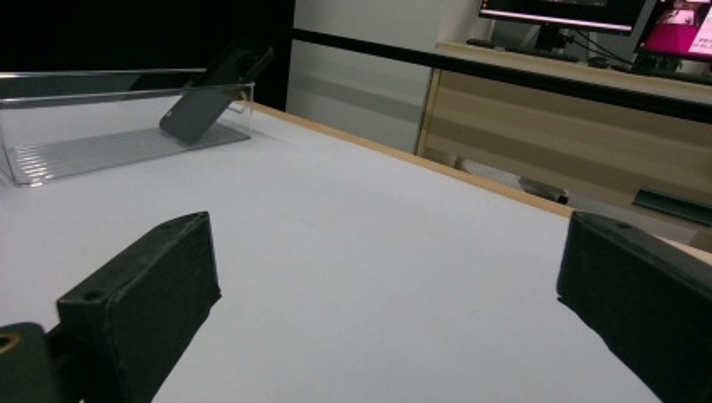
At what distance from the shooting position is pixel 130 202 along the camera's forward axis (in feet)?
1.013

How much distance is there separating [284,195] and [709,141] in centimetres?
135.3

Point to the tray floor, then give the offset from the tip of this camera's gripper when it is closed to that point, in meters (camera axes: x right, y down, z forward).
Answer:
[109, 146], offset (-0.248, -0.059, 0.241)

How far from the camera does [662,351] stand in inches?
2.55

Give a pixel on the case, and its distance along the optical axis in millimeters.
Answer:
(214, 89), 419 millimeters

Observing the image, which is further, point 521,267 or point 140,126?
point 140,126

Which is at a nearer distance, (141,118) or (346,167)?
(141,118)

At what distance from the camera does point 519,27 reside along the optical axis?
6.266 ft

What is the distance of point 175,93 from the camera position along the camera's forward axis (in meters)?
0.384

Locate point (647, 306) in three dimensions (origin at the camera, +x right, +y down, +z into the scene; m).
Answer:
(0.054, 0.020, 0.067)

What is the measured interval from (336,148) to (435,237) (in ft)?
0.752

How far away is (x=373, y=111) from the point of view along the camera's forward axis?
1647mm

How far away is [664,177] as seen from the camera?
117.8cm

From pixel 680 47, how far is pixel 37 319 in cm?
186.7

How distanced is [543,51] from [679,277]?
1.836m

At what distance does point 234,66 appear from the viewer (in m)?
0.480

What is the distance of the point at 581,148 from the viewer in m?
1.281

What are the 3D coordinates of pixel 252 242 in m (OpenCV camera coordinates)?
(-0.079, 0.032, 0.283)

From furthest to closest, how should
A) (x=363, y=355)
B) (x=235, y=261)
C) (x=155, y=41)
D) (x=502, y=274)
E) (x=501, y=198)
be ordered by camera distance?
(x=155, y=41) → (x=501, y=198) → (x=502, y=274) → (x=235, y=261) → (x=363, y=355)
